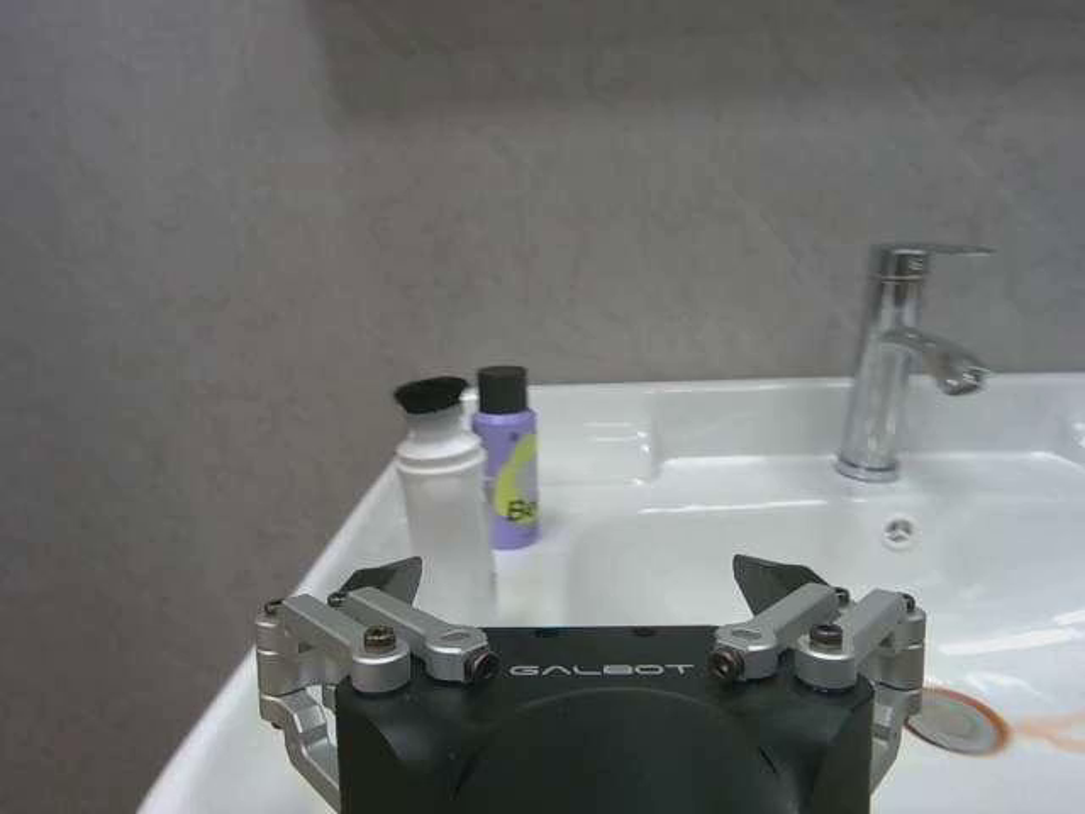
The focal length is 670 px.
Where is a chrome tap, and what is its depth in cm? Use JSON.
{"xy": [889, 365], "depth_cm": 51.7}
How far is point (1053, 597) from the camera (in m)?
0.502
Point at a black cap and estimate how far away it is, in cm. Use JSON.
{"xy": [431, 395], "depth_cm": 28.1}
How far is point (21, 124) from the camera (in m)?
0.563
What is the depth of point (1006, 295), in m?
0.590
